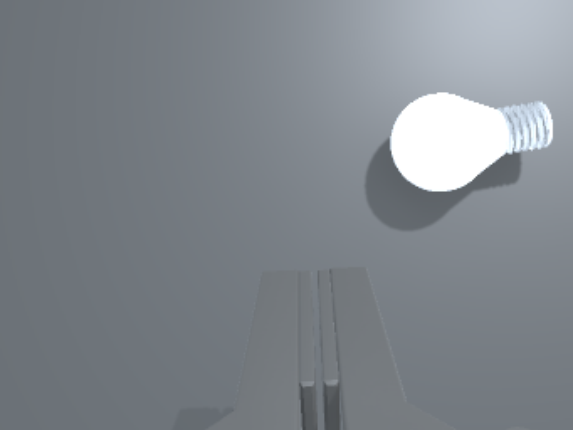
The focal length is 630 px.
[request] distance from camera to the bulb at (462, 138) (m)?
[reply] About 0.142 m
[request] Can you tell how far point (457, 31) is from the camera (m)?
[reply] About 0.169 m
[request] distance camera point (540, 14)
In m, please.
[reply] About 0.169 m
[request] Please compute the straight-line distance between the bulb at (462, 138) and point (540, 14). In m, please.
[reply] About 0.055 m
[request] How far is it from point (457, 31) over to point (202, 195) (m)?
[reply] About 0.083 m
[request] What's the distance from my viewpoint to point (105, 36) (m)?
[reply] About 0.173 m
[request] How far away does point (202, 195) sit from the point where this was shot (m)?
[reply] About 0.167 m
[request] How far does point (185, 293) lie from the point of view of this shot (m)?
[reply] About 0.164 m
